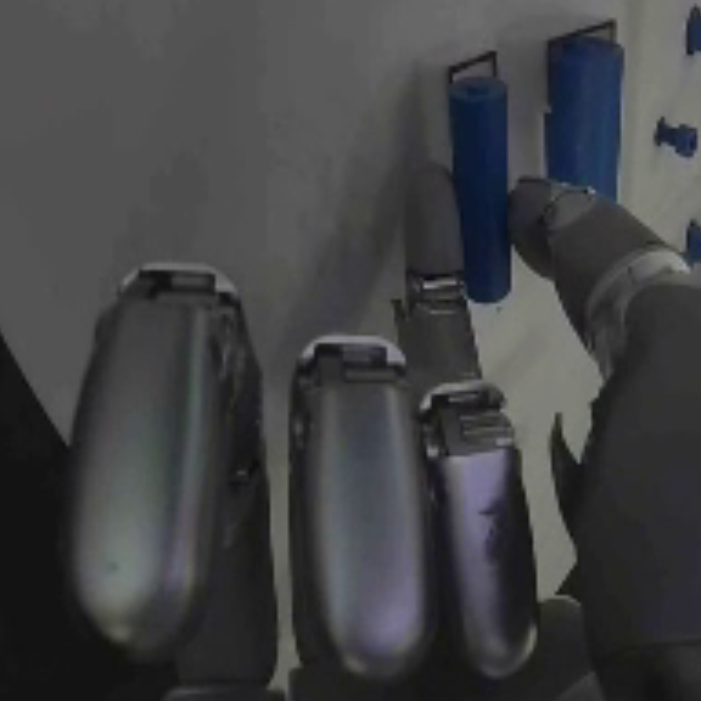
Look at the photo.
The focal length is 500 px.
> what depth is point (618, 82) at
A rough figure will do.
Approximately 132 millimetres.
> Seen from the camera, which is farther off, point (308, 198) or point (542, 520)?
Point (542, 520).
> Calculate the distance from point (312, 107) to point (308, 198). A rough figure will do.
Approximately 19 millimetres.
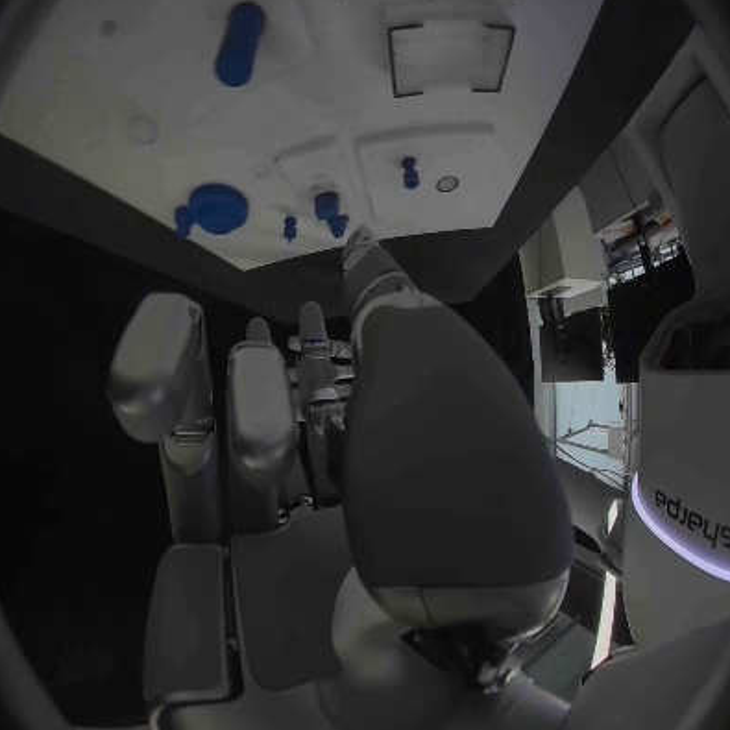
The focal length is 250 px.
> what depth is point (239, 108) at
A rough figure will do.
Approximately 114 millimetres.
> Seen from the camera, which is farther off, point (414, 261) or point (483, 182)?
Point (414, 261).
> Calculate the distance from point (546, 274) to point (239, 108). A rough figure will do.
Approximately 1736 millimetres.
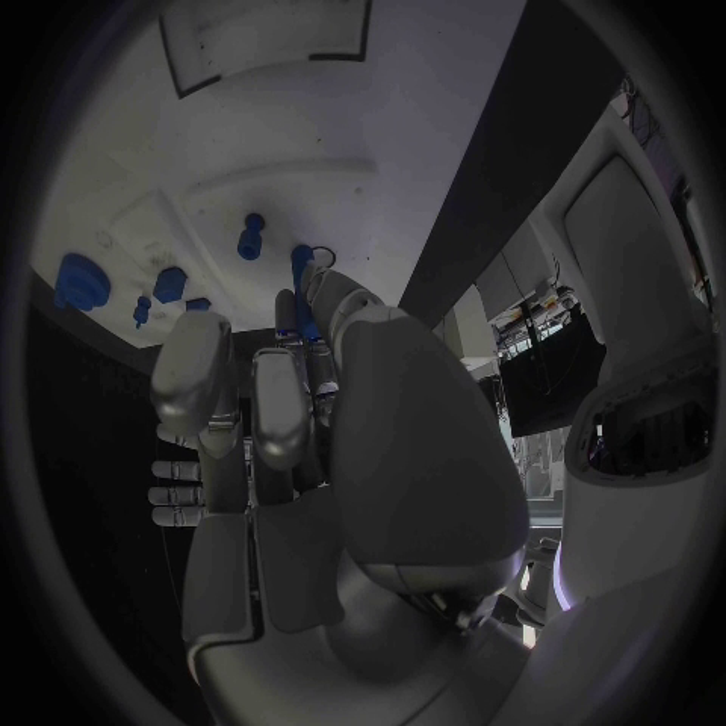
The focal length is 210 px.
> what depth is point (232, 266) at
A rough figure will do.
Approximately 132 millimetres.
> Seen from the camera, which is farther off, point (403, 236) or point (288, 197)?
Point (403, 236).
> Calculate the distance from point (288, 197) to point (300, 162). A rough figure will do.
Approximately 18 millimetres.
